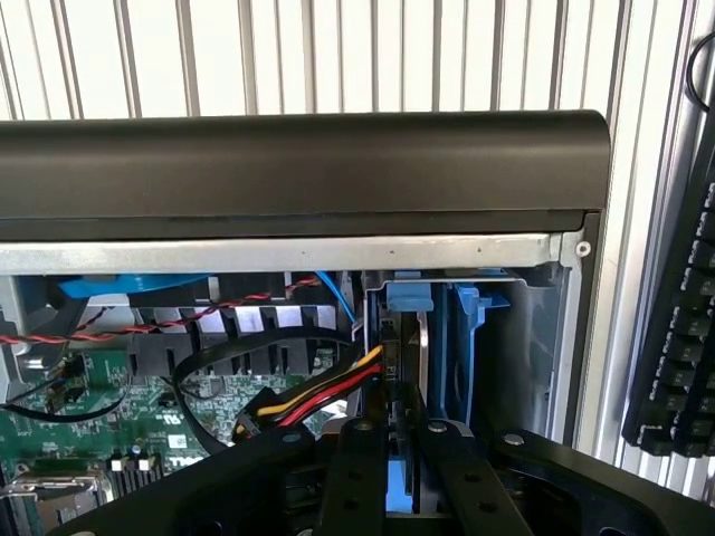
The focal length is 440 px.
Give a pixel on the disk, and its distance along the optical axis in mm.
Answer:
[423,370], 172 mm

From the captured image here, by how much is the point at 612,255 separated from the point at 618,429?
0.146 m

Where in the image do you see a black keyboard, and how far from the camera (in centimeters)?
(676, 335), 29.9 centimeters

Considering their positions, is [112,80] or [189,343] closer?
[189,343]

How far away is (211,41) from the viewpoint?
11.09 inches

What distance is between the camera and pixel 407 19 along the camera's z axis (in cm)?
27.7

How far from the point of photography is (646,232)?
0.310m

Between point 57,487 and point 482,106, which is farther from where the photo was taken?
point 57,487

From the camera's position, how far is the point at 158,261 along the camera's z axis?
14.2cm

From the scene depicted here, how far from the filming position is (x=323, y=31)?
11.01 inches

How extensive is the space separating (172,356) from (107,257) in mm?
106

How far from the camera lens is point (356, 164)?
0.435 feet

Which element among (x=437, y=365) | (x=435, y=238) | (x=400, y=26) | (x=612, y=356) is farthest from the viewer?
(x=612, y=356)

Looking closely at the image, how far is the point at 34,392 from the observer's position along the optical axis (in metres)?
0.311

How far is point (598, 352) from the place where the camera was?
33.4cm

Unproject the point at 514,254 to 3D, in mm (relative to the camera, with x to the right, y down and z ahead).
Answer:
(50, -6, 140)

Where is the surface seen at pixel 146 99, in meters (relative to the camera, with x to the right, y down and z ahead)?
(-0.141, -0.116, 0.291)

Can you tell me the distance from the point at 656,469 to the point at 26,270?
1.468 feet

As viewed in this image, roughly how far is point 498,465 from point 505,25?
0.277 metres
